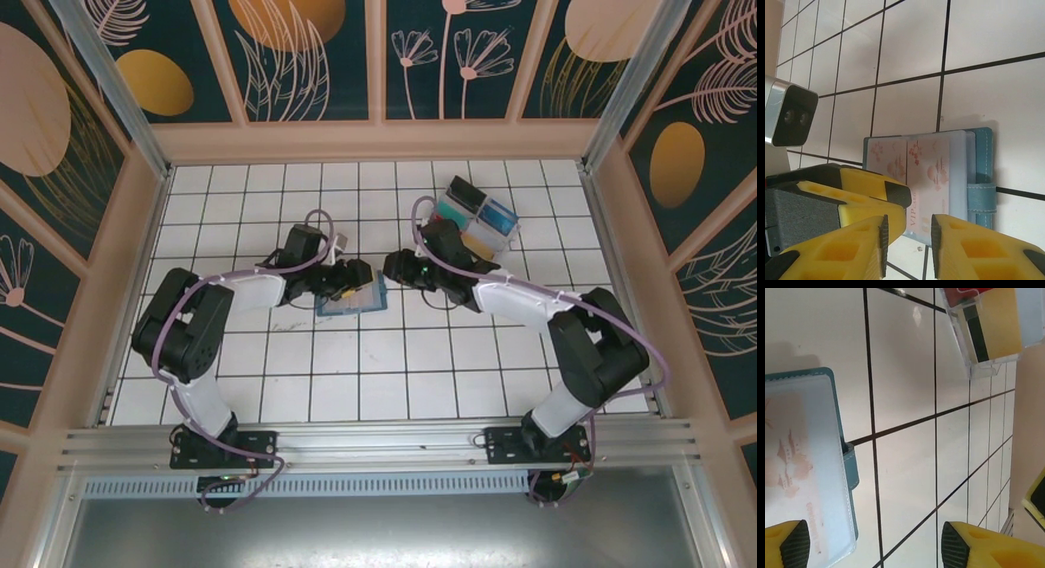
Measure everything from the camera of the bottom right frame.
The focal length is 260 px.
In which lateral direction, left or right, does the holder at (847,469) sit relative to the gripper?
left
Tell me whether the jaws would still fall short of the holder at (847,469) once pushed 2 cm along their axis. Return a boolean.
true
